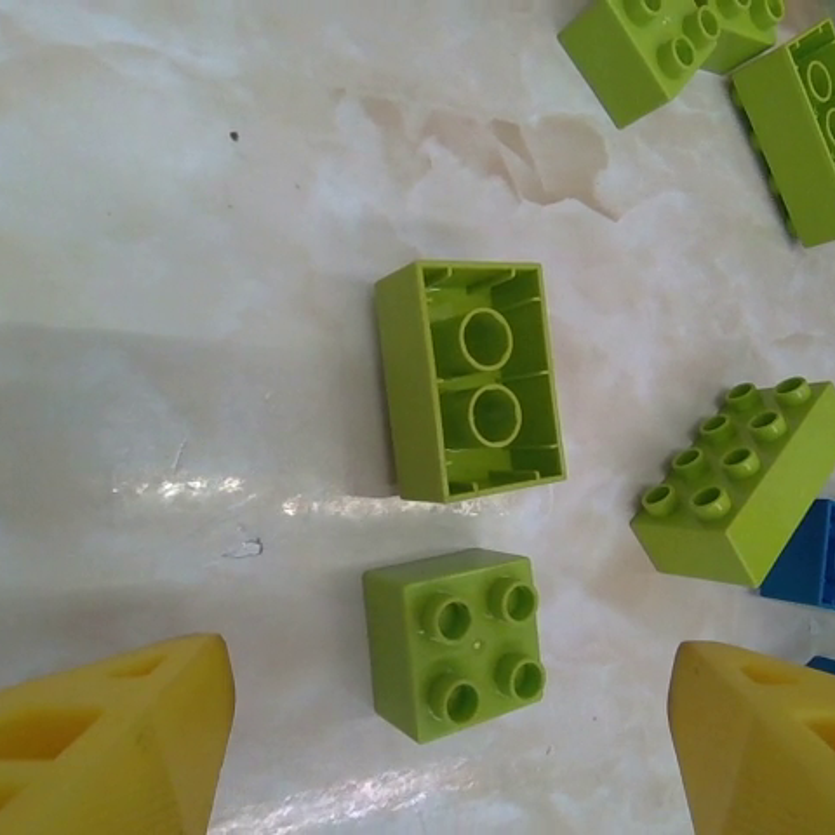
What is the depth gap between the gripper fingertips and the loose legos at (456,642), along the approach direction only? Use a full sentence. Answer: Moving straight along its axis, the tool tip reaches the level of the loose legos at (456,642) after 0.03 m.
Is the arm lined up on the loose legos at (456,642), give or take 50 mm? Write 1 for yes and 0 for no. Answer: 1
